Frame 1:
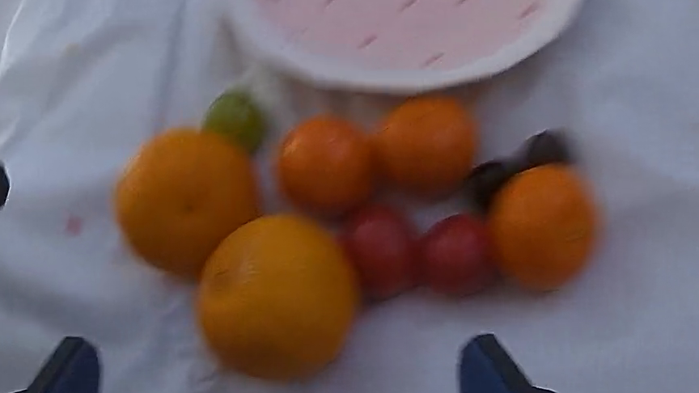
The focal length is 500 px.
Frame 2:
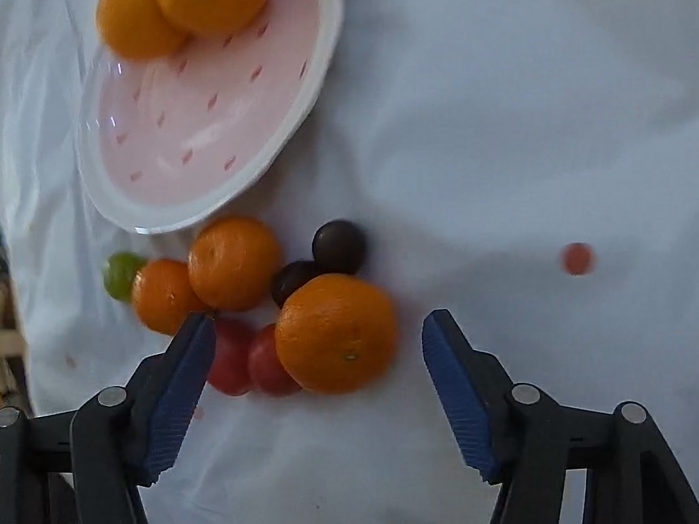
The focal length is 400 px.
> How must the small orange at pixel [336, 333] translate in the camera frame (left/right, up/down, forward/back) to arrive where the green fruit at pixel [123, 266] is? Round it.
Left 12 cm, up 1 cm and forward 8 cm.
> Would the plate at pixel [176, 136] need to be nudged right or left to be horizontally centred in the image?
Right.
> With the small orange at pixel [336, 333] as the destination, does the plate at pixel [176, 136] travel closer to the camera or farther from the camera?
Closer.
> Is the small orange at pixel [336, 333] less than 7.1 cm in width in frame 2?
Yes.
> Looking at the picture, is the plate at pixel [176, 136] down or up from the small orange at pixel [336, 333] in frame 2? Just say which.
Up.
